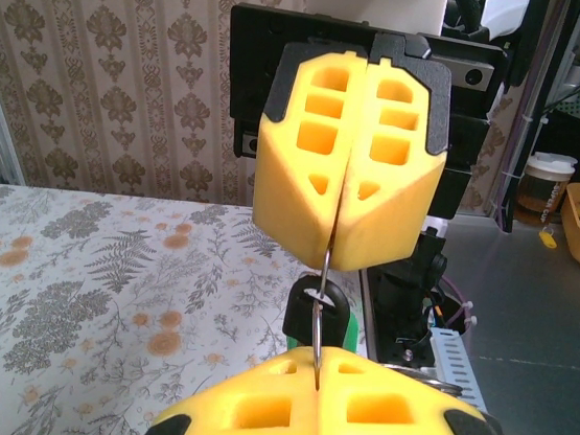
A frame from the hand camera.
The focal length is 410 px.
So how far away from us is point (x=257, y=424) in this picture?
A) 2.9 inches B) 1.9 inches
A
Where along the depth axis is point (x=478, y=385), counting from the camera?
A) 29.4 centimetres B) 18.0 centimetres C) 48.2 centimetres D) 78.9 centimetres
C
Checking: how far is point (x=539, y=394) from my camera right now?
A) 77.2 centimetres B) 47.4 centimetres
B
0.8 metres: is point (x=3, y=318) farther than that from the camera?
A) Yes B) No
B
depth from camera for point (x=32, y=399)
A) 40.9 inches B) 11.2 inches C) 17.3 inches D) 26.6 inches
C
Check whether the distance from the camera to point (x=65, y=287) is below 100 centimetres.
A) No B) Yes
B
